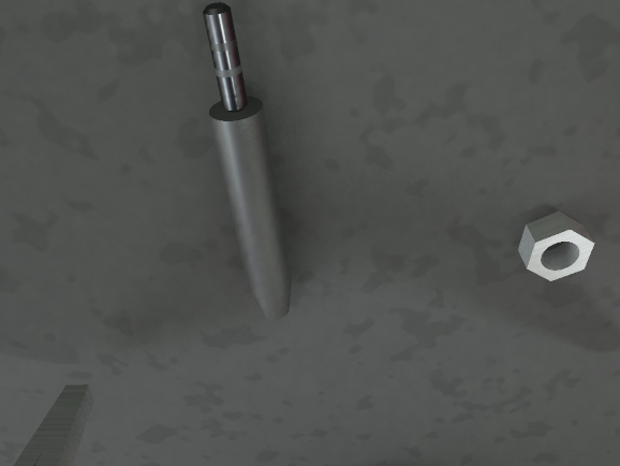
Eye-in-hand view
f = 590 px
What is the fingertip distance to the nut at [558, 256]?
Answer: Roughly 1.7 in.
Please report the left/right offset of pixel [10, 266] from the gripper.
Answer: Estimate: 2.4 in left.
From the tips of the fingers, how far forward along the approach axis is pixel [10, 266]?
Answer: Approx. 0.3 in.
